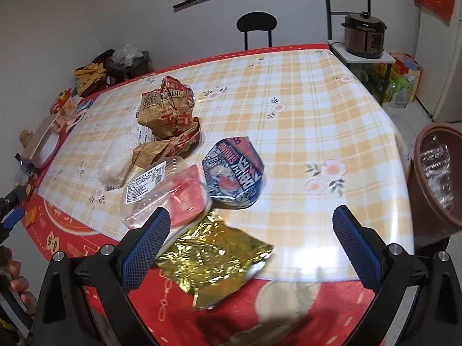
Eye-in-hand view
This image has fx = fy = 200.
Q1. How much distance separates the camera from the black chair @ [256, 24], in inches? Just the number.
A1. 37.0

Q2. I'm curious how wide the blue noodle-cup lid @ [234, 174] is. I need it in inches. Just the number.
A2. 3.5

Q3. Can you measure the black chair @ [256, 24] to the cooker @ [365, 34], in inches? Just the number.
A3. 24.9

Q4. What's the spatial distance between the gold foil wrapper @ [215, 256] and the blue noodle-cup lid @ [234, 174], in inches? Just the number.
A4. 4.7

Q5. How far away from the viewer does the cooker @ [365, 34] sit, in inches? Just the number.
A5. 34.5

